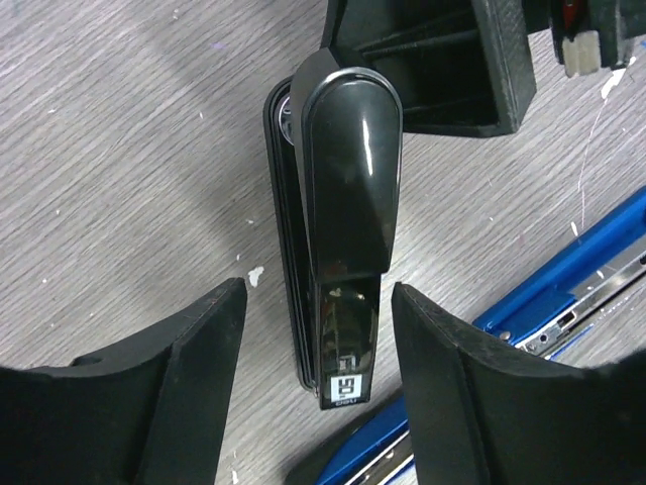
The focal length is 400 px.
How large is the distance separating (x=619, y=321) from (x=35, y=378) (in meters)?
0.291

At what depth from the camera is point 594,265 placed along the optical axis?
0.217 m

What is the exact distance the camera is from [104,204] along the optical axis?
0.185 metres

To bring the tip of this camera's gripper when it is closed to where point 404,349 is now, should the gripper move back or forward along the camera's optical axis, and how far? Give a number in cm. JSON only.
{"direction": "back", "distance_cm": 3.5}

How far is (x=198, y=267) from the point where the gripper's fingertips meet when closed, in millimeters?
75

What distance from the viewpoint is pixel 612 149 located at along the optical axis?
23.0 centimetres

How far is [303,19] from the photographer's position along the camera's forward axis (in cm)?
19.5

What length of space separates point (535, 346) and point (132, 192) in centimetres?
21.3

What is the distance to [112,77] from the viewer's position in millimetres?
182

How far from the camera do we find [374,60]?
115 mm

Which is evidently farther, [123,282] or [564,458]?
[123,282]

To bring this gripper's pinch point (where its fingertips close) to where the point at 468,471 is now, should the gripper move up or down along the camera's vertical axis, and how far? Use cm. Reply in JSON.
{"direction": "down", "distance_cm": 2.5}

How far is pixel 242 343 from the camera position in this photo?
0.201 m

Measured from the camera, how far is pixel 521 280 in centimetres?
22.6

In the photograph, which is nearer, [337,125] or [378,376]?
[337,125]

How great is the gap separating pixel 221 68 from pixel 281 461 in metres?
0.203

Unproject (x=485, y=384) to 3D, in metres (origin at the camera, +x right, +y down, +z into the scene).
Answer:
(0.025, 0.022, 0.061)

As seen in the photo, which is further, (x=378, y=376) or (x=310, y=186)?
(x=378, y=376)

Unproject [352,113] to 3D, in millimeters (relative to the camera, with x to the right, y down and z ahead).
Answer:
(7, -32, 98)

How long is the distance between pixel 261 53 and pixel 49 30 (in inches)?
3.73

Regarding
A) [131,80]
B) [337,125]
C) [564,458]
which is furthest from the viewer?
[131,80]

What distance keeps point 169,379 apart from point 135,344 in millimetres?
21

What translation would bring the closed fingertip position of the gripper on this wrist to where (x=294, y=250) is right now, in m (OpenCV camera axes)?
(-0.012, -0.014, 0.042)

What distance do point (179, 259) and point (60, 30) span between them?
0.116 m

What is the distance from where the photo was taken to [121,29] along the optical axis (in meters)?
0.182

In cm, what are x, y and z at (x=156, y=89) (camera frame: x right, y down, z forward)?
(-7.9, -7.3, 18.6)

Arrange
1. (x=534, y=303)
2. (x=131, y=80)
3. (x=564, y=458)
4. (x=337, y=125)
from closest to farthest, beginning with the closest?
1. (x=564, y=458)
2. (x=337, y=125)
3. (x=131, y=80)
4. (x=534, y=303)
